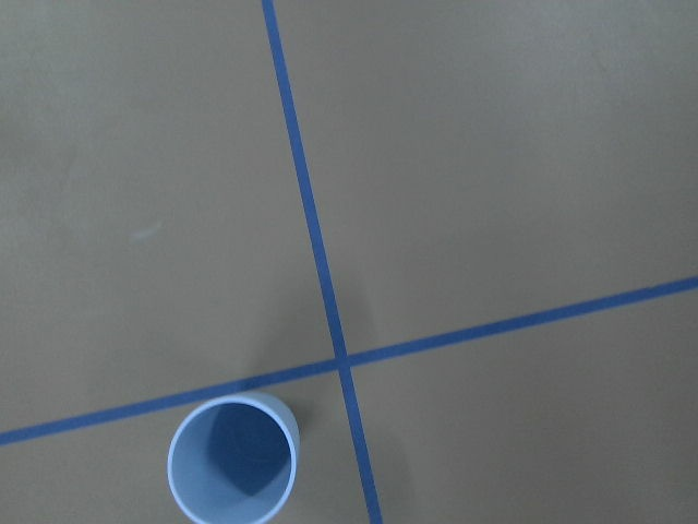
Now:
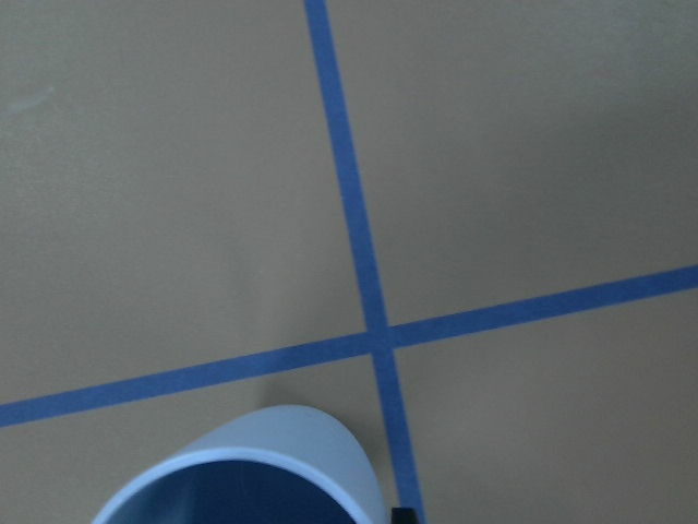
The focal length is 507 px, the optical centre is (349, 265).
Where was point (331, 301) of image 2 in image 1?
[315, 341]
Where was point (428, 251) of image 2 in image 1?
[369, 312]
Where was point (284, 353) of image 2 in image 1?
[289, 370]
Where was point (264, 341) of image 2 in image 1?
[278, 364]
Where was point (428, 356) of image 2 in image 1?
[370, 371]
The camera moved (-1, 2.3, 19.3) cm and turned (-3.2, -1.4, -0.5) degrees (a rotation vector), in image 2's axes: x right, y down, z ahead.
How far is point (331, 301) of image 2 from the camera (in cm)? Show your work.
Match in image 1: (315, 341)
Lens distortion: small
Corrected for the turn = (315, 341) rotated by (3.2, 1.4, 0.5) degrees = (327, 312)
Disparity in y = 312 - 301 = 11 px
Pixels from centre = 312 - 265 = 47 px
Depth = (focal length * move down - pixels from centre * move ahead) / disparity = (507 * 2.3 - 47 * 19.3) / 11 = (1166.1 - 907.1) / 11 = 259 / 11 = 23.5 cm
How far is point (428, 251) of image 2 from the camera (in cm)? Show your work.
Match in image 1: (369, 312)
Lens distortion: small
Corrected for the turn = (369, 312) rotated by (3.2, 1.4, 0.5) degrees = (381, 284)
Disparity in x = 381 - 428 = -47 px
Pixels from centre = 381 - 349 = 32 px
Depth = (focal length * move right - pixels from centre * move ahead) / disparity = (507 * (-1) - 32 * 19.3) / (-47) = (-507 - 617.6) / (-47) = -1124.6 / (-47) = 23.9 cm
